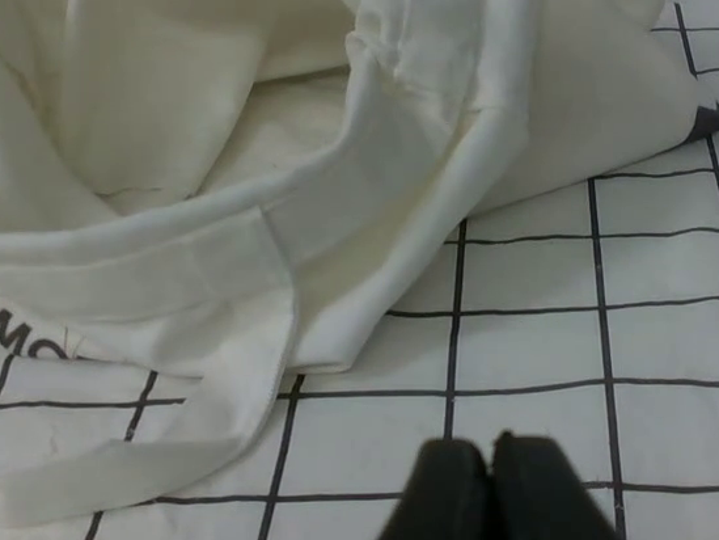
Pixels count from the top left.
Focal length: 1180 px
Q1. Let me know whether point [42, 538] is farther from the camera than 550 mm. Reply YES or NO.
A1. NO

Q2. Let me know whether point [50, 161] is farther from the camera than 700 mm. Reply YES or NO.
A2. NO

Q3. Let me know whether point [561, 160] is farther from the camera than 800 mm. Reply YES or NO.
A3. NO

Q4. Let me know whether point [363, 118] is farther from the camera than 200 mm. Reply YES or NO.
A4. YES

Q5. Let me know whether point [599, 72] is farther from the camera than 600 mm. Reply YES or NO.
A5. NO

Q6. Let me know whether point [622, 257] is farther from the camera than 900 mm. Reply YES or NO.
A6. NO

